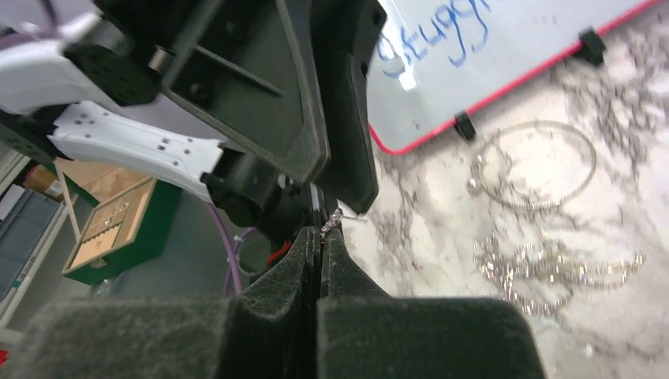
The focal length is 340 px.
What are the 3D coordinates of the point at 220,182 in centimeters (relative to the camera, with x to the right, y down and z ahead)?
(-12.9, -1.0, 38.0)

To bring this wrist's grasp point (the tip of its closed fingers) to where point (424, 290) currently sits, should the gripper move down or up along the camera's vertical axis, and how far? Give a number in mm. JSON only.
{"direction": "down", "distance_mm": 79}

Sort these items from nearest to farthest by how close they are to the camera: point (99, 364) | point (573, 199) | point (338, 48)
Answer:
1. point (99, 364)
2. point (338, 48)
3. point (573, 199)

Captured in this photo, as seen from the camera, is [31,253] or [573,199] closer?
[573,199]

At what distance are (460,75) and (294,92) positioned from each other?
1.095 ft

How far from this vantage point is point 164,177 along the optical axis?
1.342 feet

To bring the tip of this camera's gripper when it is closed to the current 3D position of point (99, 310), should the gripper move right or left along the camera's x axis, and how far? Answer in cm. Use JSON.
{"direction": "left", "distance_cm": 1.8}

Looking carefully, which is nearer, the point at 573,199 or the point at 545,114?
the point at 573,199

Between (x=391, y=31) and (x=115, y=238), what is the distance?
24.73 inches

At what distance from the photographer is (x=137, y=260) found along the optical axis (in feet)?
2.177

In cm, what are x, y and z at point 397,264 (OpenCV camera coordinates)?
(6.6, 7.9, 36.9)

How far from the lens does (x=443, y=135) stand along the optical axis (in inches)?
17.23

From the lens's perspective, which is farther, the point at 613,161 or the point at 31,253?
the point at 31,253

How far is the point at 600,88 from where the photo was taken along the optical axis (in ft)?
1.166

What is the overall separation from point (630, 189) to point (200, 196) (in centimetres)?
42.9

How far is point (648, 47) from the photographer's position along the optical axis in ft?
1.156

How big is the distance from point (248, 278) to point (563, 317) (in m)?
0.376

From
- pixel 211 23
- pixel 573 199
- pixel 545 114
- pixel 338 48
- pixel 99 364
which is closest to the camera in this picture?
pixel 99 364

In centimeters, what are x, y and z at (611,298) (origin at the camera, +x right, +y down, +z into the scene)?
(20.7, 8.0, 25.4)

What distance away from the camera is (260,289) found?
8.1 centimetres

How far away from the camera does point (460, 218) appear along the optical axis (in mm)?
359

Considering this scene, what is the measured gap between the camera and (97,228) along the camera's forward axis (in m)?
0.733

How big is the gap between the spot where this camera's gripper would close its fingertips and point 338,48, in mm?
89

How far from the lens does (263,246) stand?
504 millimetres

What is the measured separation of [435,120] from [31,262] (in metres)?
2.073

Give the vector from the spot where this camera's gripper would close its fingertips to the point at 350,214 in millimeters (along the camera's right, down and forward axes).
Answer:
(24, 11, 300)

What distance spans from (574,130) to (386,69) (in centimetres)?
21.1
